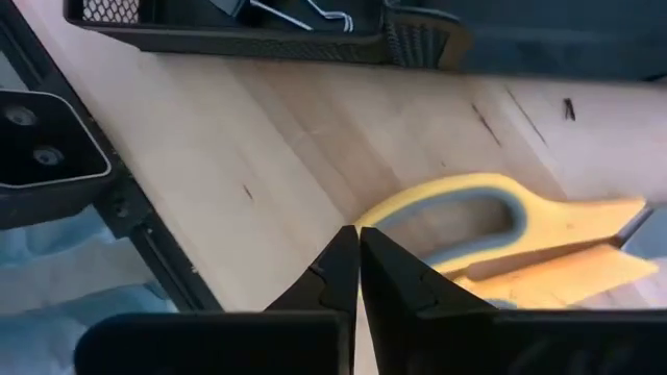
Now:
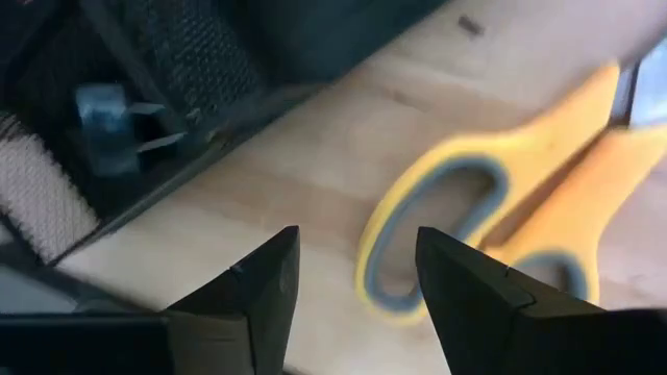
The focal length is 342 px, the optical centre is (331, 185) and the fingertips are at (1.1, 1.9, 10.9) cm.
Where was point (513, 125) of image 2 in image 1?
[549, 196]
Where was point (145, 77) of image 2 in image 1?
out of view
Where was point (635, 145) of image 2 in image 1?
[618, 262]
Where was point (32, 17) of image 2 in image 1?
out of view
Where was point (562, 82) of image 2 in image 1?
[602, 189]
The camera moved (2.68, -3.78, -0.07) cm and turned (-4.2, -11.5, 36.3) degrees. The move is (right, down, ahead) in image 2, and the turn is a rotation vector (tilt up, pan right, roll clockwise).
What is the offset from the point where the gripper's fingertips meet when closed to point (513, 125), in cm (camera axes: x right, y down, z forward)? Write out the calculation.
Same point in image 1: (549, 196)
Lens distortion: small
Corrected for the turn = (549, 196) rotated by (4.2, 11.5, -36.3) degrees = (608, -6)
Disparity in y = -6 - 125 = -131 px
Pixels from centre = -6 - 185 = -191 px
Depth = (focal length * move down - pixels from centre * move ahead) / disparity = (342 * (-3.78) - (-191) * (-0.07)) / (-131) = (-1292.76 - 13.37) / (-131) = -1306.13 / (-131) = 10.0 cm
Right of the camera = (x - centre x) * depth / focal length = (513 - 331) * 10.0 / 342 = 5.3 cm
Down from the camera = (y - centre y) * depth / focal length = (125 - 185) * 10.0 / 342 = -1.8 cm
Offset = (right, down, depth) - fingertips = (5.3, -1.8, 10.0) - (1.1, 1.9, 10.9) = (4.2, -3.7, -0.9) cm
Between the fingers? no
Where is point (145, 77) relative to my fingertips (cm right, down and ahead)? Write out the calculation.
Same point in image 1: out of view, so can't triangulate
Estimated depth: about 11.8 cm
Right of the camera = (x - centre x) * depth / focal length = (145 - 331) * 11.8 / 342 = -6.4 cm
Down from the camera = (y - centre y) * depth / focal length = (77 - 185) * 11.8 / 342 = -3.7 cm
Offset = (right, down, depth) - fingertips = (-6.4, -3.7, 11.8) - (1.1, 1.9, 10.9) = (-7.5, -5.6, 0.9) cm
Between the fingers? no
